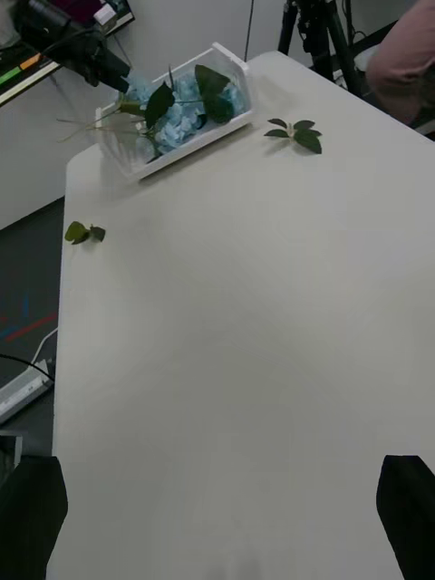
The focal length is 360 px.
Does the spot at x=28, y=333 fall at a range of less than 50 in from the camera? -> no
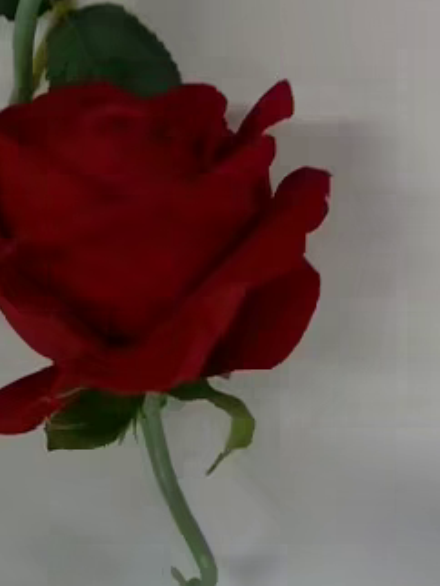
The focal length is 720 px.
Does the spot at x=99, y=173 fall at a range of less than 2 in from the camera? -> no
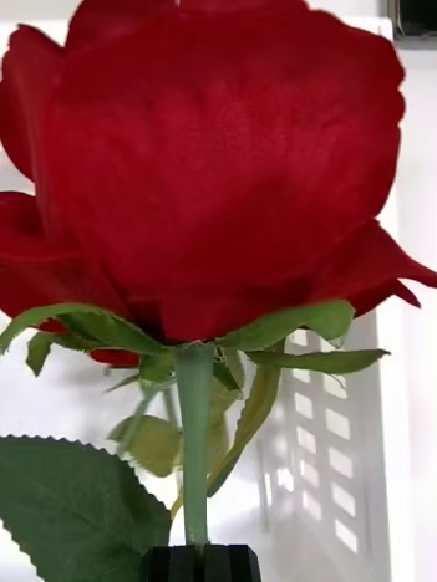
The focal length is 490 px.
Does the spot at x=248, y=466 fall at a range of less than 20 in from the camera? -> yes
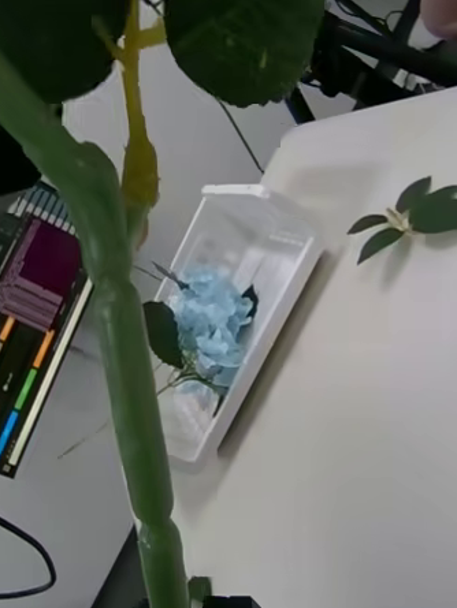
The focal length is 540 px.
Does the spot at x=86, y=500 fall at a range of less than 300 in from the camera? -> yes
